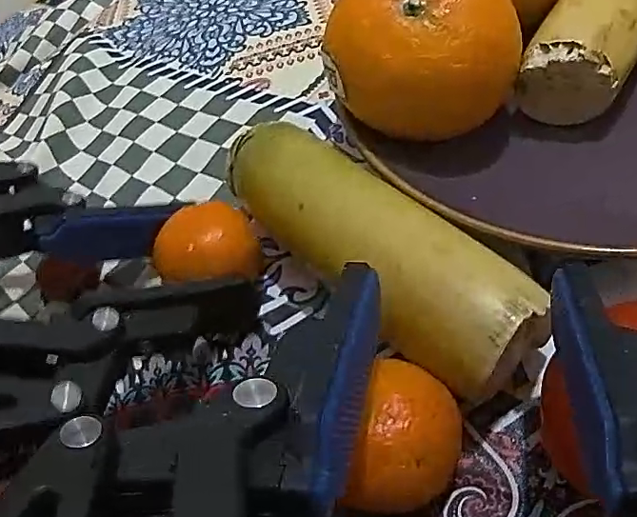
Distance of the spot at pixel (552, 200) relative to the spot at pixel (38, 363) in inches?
5.8 inches

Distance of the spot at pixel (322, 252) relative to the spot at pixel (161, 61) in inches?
7.7 inches

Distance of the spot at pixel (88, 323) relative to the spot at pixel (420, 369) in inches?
3.2 inches

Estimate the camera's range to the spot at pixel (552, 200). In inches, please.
Around 6.5 inches.

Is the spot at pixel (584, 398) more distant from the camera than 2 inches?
yes

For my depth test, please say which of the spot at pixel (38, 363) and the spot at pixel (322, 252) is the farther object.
The spot at pixel (322, 252), it's more distant.

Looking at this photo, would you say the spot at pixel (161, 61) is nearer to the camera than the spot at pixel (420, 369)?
no

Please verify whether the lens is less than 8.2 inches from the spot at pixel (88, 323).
yes

